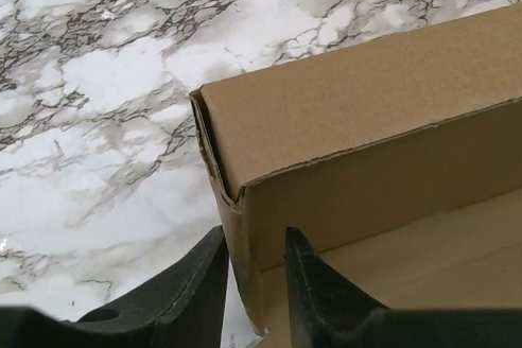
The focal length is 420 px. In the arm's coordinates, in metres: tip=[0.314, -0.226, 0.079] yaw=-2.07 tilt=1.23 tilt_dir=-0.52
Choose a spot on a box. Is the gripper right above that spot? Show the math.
Box: pixel (460, 222)
Going straight down, the gripper lands at: (256, 237)
Error right in the image ≈ 0.105 m
Error up in the image ≈ 0.021 m
Image right, in the arm's axes = (cos(yaw), sin(yaw)) = (cos(-2.07), sin(-2.07)) = (-0.479, -0.878)
Image up, in the arm's axes = (-sin(yaw), cos(yaw)) = (0.878, -0.479)
Move = error right * image right + error up * image up = 0.105 * (-0.479, -0.878) + 0.021 * (0.878, -0.479) = (-0.032, -0.102) m
New position = tip + move = (0.314, -0.226) + (-0.032, -0.102) = (0.282, -0.328) m
Distance to move = sqrt((-0.032)^2 + (-0.102)^2) = 0.107 m
Lined up (within 0.02 m)? 0.107 >= 0.02, so no
